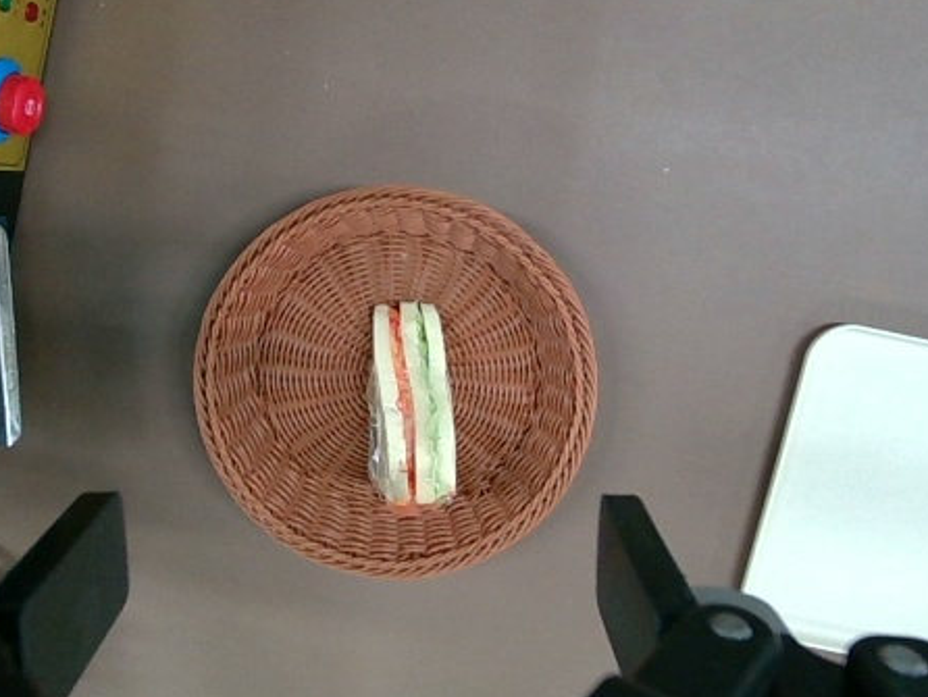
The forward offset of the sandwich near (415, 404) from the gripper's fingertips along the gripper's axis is 37.6 cm.
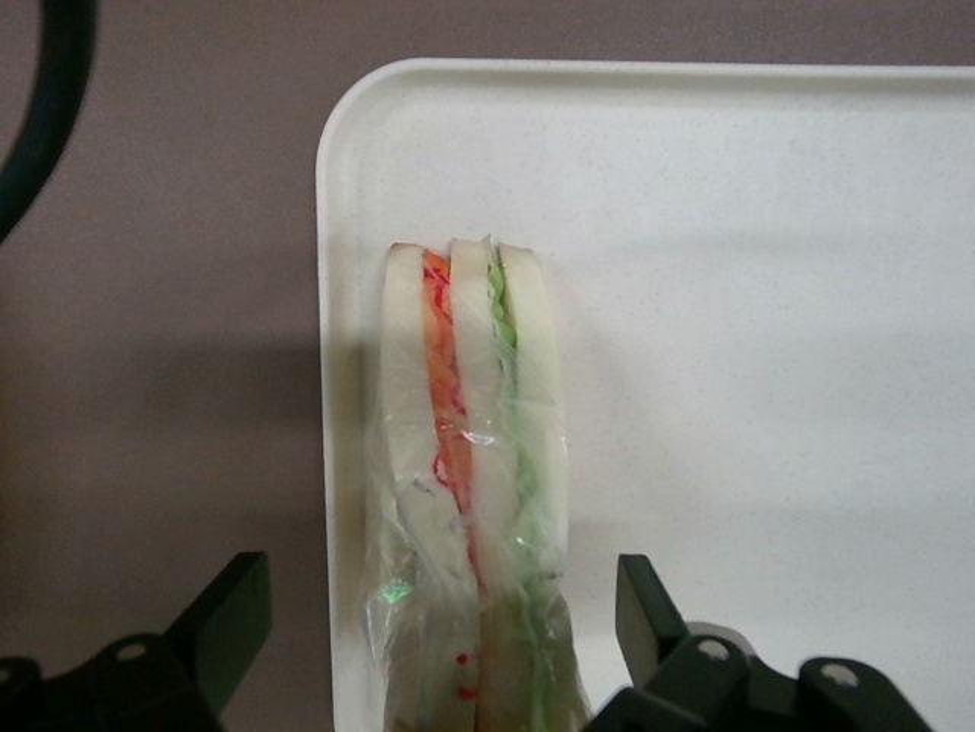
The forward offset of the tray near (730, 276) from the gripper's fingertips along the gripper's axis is 4.4 cm.
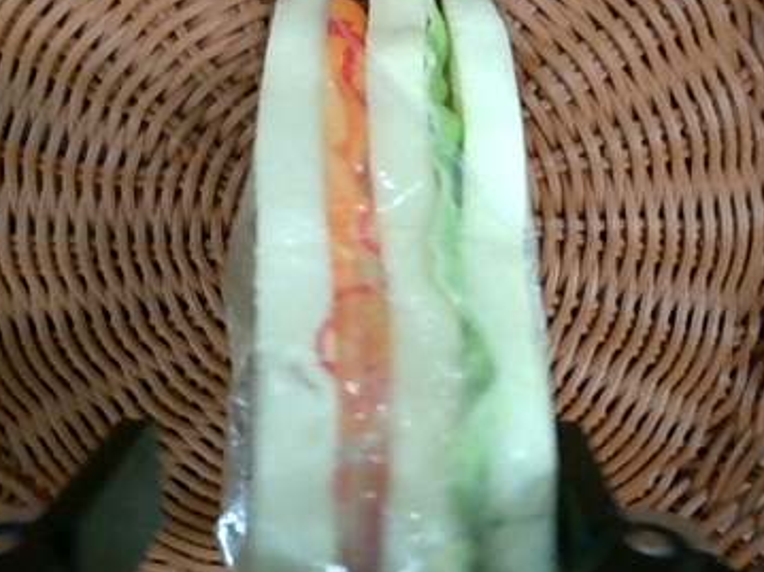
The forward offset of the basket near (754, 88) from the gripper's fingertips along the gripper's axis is 4.6 cm.
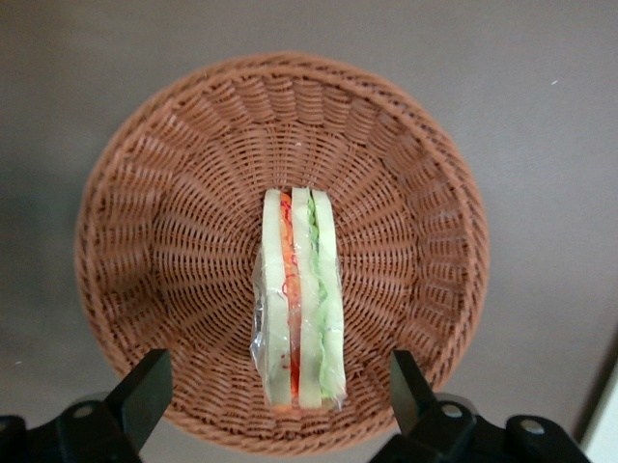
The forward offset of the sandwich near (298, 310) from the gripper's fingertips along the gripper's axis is 6.5 cm.
